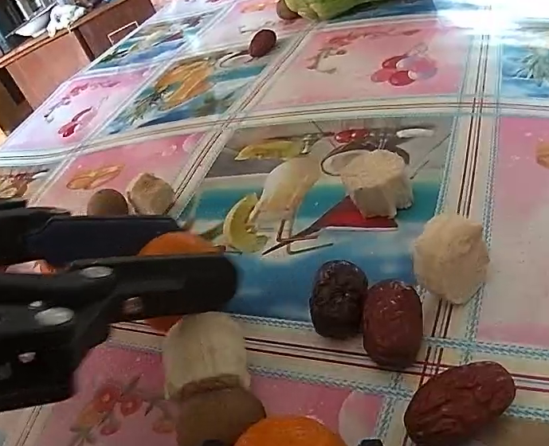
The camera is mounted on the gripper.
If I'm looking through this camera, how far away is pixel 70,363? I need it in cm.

9.1

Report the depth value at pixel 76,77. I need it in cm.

52.4

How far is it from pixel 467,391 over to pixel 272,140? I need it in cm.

18.0

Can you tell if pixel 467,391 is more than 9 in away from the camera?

nope

